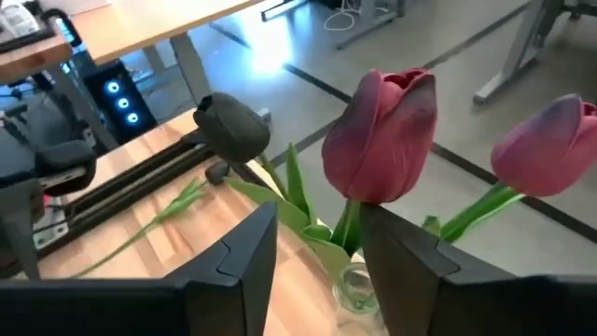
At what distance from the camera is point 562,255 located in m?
1.209

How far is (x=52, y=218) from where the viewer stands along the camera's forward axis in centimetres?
51.4

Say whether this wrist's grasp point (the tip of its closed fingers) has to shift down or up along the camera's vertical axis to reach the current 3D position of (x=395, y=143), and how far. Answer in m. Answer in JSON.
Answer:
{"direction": "up", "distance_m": 0.025}

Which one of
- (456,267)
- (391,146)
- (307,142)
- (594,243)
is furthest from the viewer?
(307,142)

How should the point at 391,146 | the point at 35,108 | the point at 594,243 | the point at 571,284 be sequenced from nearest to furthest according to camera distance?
the point at 571,284
the point at 391,146
the point at 594,243
the point at 35,108

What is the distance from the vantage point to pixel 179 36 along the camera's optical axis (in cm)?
141.5

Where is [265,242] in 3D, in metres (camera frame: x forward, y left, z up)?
(0.077, 0.008, -0.020)

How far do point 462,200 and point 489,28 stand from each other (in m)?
1.871

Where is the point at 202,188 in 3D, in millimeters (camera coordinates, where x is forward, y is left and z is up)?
(556, 172, -42)

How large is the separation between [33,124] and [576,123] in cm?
289.2

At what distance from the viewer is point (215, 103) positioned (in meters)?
0.177

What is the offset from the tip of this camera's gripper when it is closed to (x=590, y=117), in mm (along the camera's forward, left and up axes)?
(13, -109, 38)

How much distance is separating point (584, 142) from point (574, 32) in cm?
310.0

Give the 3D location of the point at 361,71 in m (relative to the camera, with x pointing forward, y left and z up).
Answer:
(2.313, -0.492, 0.713)

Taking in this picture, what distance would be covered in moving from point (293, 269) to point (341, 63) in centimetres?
224.2

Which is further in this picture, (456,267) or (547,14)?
(547,14)

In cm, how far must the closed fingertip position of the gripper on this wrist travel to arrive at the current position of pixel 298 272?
34.2

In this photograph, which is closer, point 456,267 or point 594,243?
point 456,267

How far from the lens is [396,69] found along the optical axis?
227.0cm

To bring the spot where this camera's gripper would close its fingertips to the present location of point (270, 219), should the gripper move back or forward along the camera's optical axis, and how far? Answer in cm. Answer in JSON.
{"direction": "back", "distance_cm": 2.0}

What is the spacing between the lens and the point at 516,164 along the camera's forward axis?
0.134m

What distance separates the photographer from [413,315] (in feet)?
0.235

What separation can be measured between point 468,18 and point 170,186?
3067mm

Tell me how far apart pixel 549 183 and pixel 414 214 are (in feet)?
4.542

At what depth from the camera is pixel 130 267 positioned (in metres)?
0.464

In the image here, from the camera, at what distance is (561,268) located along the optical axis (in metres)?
1.177
